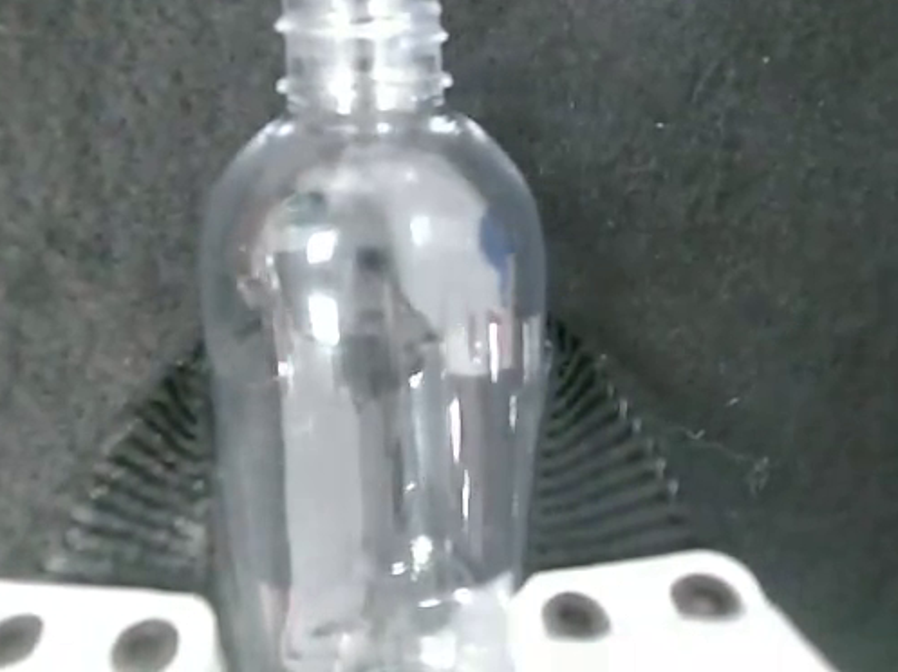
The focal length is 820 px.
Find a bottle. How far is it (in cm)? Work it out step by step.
Pixel: (373, 239)
Endpoints: (205, 322), (542, 322)
Apparent size = 542 - 205 = 337 px
Physical size ~ 5.4 cm
Distance from the camera = focal length * physical size / apparent size = 820 * 5.4 / 337 = 13.1 cm
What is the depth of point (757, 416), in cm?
13.3
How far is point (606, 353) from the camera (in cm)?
12.9
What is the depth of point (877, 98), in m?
0.123
